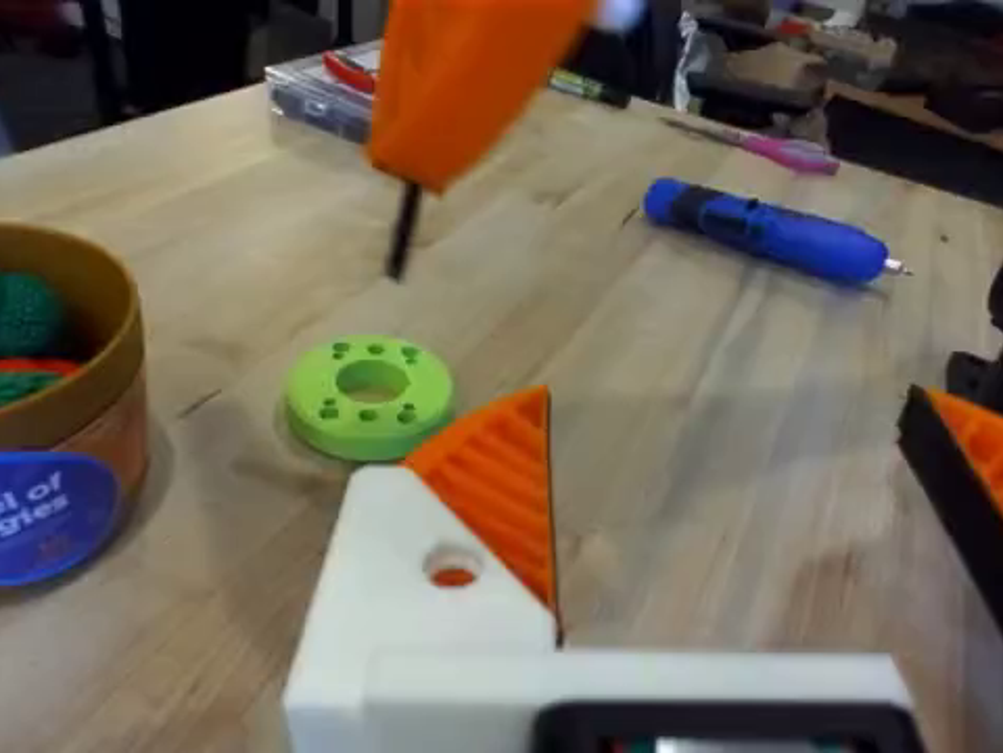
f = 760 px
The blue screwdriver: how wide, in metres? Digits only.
0.042

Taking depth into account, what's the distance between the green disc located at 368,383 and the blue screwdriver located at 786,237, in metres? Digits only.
0.376

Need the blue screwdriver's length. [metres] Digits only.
0.238

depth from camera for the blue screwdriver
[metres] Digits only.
0.625

